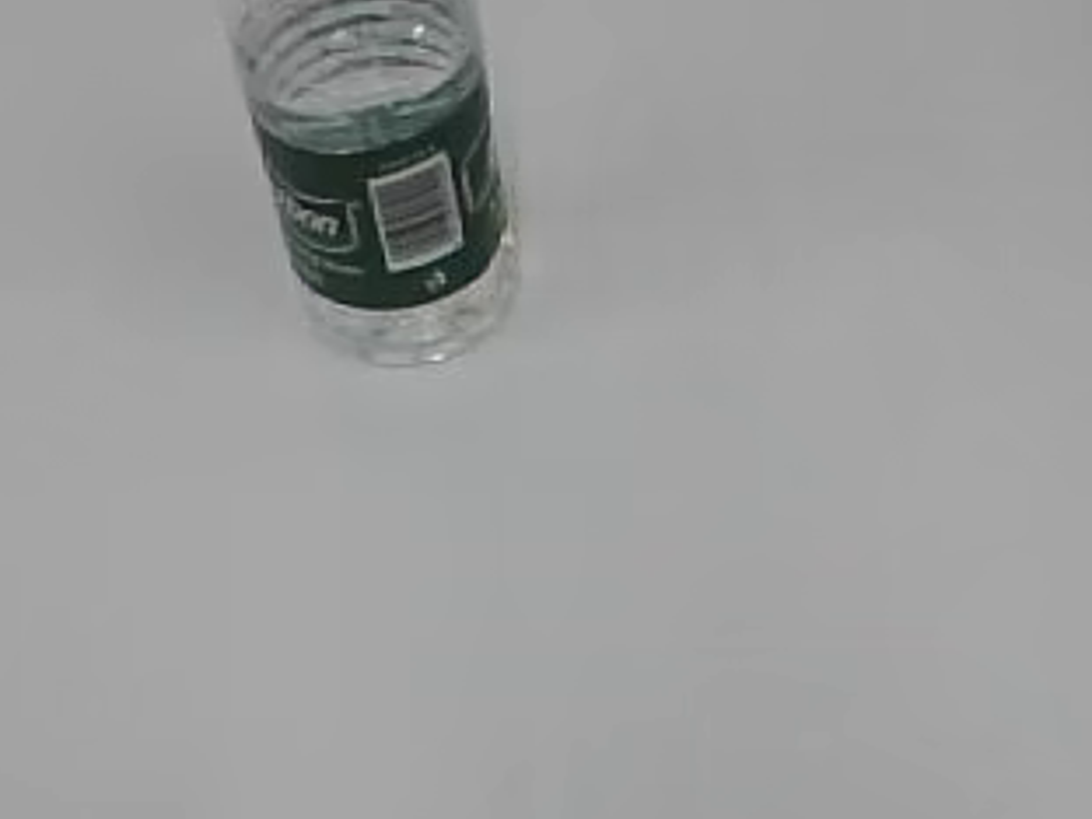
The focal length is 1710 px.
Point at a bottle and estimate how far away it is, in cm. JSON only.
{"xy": [369, 124], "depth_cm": 40.1}
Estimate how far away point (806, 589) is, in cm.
41.8
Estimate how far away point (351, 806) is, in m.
0.39
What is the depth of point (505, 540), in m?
0.43
